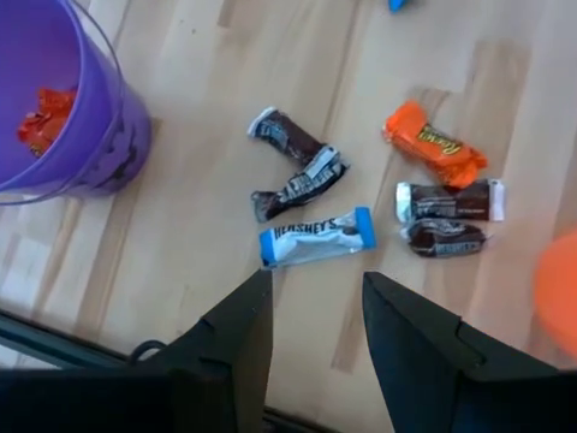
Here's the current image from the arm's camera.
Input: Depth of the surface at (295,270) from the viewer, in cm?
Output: 31.2 centimeters
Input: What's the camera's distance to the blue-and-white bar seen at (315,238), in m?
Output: 0.290 meters
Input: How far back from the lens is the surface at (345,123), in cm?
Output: 32.1 centimeters
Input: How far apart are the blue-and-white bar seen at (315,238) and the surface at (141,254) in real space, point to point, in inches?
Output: 6.0 inches
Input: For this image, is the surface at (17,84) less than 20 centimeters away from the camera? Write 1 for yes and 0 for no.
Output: 0
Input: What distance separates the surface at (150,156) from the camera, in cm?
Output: 34.1 centimeters
